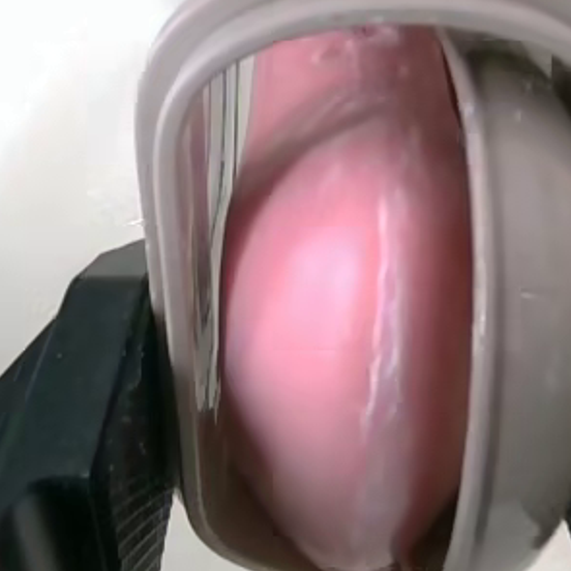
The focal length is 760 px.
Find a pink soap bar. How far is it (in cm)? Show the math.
Position in the image: (347, 225)
Edge pixels: (223, 298), (469, 305)
Span in the image = √((469 − 223)² + (305 − 298)²) = 246 px
Physical span ≈ 2.0 cm
Distance = focal length × physical span ÷ span in the image = 760 × 2.0 ÷ 246 = 6.2 cm
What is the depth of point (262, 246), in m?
0.062
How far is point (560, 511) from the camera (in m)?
0.063
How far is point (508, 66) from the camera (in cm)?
6.2
